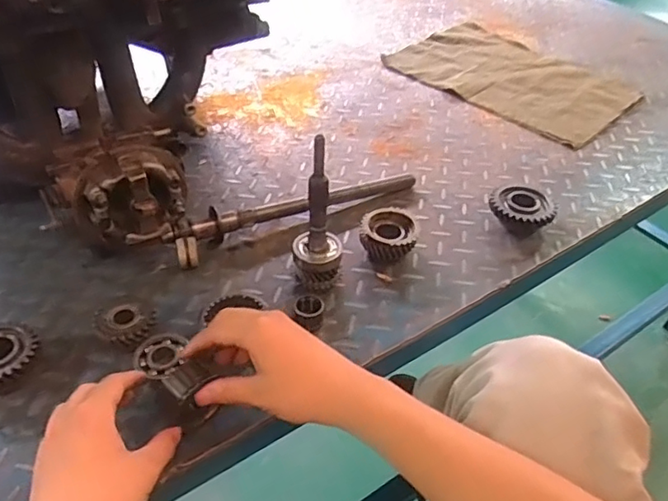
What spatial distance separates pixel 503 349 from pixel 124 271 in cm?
41.0

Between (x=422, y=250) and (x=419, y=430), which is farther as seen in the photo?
(x=422, y=250)

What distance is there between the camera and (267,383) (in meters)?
0.425

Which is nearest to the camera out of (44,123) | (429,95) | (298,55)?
(44,123)

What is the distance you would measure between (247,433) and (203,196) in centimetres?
35.5

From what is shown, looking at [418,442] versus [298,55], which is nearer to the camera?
[418,442]

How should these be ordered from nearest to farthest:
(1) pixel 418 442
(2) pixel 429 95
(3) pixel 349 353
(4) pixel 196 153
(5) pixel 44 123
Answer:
(1) pixel 418 442 → (3) pixel 349 353 → (5) pixel 44 123 → (4) pixel 196 153 → (2) pixel 429 95

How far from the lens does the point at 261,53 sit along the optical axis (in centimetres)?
105.1

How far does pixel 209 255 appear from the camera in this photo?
0.643m

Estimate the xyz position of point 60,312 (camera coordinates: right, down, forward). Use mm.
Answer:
(-275, 63, 571)

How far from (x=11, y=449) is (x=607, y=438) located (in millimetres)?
462

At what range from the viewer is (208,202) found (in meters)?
0.731

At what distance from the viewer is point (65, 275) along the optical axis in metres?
0.613

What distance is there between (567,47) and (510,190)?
0.591m

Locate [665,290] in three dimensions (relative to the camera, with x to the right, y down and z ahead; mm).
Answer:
(688, 83, 1174)

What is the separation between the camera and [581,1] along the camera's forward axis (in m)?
1.236

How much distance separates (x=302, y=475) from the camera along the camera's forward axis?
3.651 feet

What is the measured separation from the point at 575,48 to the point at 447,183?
1.893ft

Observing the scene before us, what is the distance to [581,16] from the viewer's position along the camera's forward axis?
1.188 meters

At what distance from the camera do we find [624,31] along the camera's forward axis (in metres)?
1.120

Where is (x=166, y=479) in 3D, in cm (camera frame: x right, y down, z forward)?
(-13.1, 17.8, 44.2)

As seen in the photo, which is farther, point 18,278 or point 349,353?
point 18,278

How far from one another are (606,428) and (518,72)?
0.736 meters
